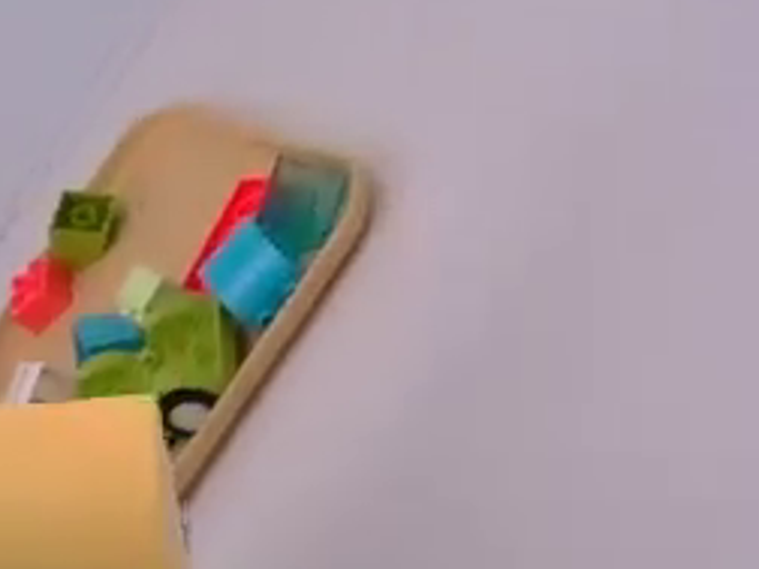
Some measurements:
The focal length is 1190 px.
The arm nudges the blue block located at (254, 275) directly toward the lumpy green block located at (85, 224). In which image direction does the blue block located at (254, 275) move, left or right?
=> Left
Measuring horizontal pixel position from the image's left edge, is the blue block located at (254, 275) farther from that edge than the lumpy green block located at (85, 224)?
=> Yes
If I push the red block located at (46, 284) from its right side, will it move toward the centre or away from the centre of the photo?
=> Away from the centre
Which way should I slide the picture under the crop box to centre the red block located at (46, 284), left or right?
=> Right
